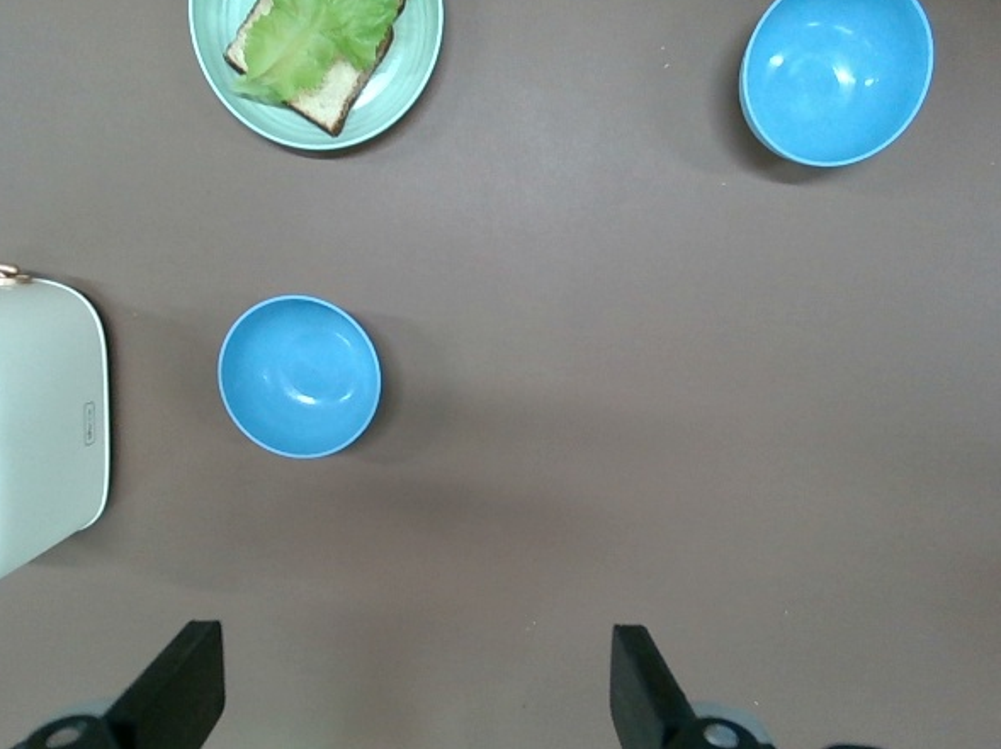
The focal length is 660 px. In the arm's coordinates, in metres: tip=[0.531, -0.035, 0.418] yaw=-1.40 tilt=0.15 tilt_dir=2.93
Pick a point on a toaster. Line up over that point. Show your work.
Toaster: at (9, 343)
Going straight down, the gripper lands at: (477, 350)
Gap right in the picture ~ -0.332 m
Gap up in the picture ~ 0.029 m
Picture right, in the arm's axes = (cos(yaw), sin(yaw)) = (cos(-1.40), sin(-1.40)) = (0.170, -0.985)
Picture up, in the arm's axes = (-sin(yaw), cos(yaw)) = (0.985, 0.170)
Move = gap right * picture right + gap up * picture up = -0.332 * (0.170, -0.985) + 0.029 * (0.985, 0.170) = (-0.028, 0.332) m
Goal = tip + move = (0.531, -0.035) + (-0.028, 0.332) = (0.503, 0.297) m
Length of the move = sqrt((-0.028)**2 + 0.332**2) = 0.333 m
Already lined up (within 0.02 m)? 0.333 >= 0.02, so no
